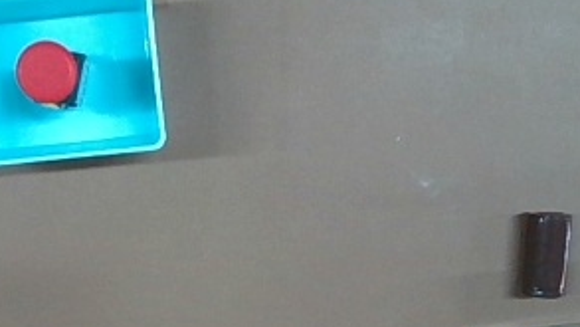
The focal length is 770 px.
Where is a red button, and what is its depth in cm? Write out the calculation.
Pixel: (46, 72)
Edges: (41, 106), (54, 42)
Size in the image = sqrt((54 - 41)**2 + (106 - 42)**2) = 65 px
Real size ~ 4.1 cm
Distance = focal length * real size / size in the image = 770 * 4.1 / 65 = 48.6 cm
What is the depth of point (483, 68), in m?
0.557
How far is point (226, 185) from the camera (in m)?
0.575
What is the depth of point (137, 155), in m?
0.572
